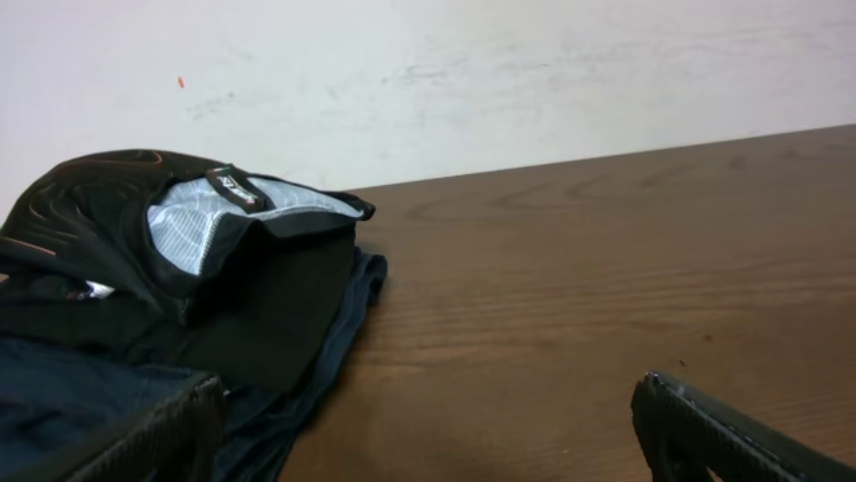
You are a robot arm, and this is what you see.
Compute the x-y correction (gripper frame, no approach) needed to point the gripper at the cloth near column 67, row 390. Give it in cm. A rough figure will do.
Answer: The in-plane displacement from the gripper axis to the cloth near column 67, row 390 amounts to 18 cm to the left and 9 cm down.
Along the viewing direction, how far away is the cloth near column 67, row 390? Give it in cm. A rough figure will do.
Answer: The cloth near column 67, row 390 lies at roughly 22 cm from the camera.
